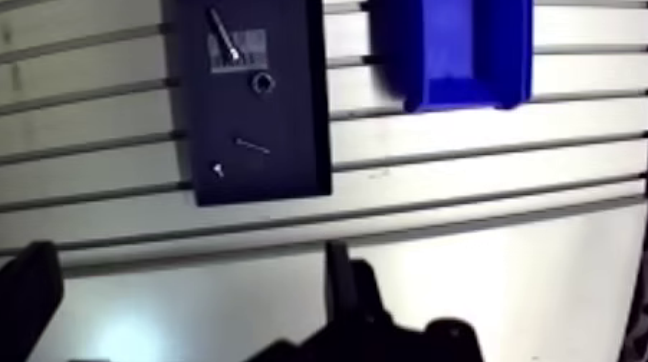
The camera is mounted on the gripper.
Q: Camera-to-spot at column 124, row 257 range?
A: 53.0 centimetres.
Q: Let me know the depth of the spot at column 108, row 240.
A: 52.5 centimetres.
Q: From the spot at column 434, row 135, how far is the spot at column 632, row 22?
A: 26.7 centimetres.
